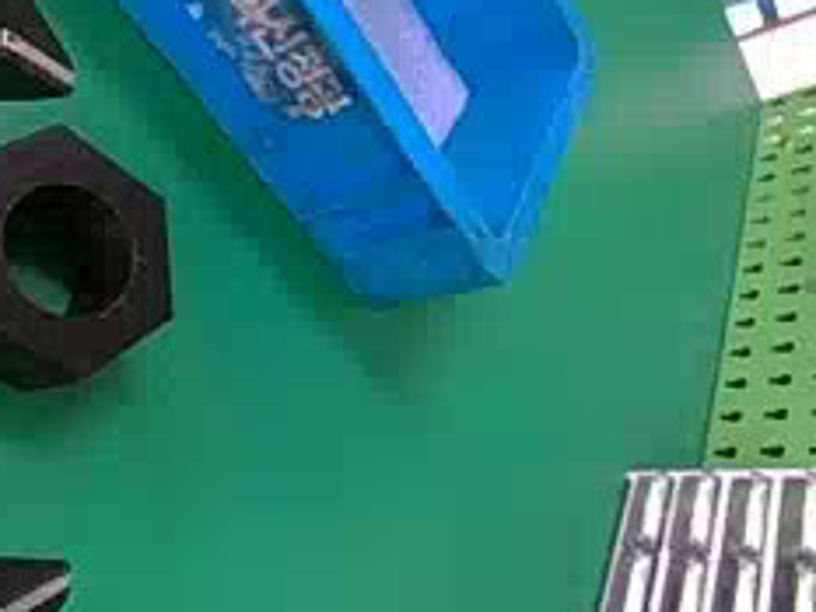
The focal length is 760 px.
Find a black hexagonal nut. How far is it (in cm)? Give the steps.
Location: (43, 190)
Edge pixels: (24, 140), (42, 387)
Apparent span = √((42 − 24)² + (387 − 140)²) = 248 px
Physical span ≈ 9.2 cm
Depth = focal length × physical span / apparent span = 760 × 9.2 / 248 = 28.2 cm
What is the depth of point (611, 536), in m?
0.680
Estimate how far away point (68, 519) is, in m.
0.318
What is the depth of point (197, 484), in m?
0.369
